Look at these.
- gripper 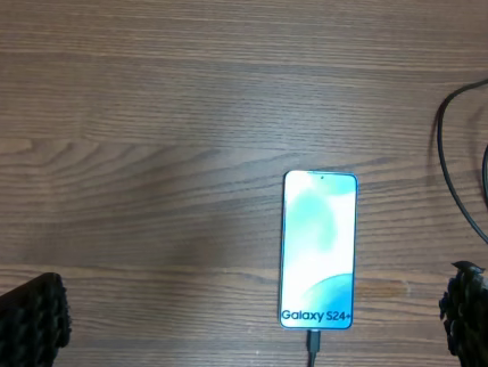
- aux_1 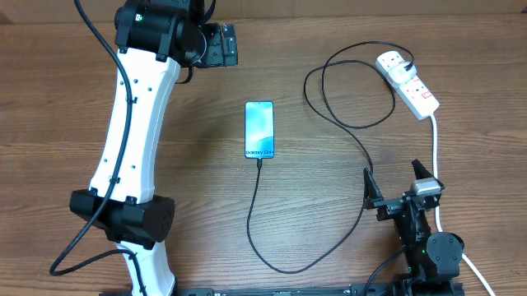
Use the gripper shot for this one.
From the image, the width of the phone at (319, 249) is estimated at 7.3 cm.
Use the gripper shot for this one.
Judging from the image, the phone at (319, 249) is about 15.5 cm long.
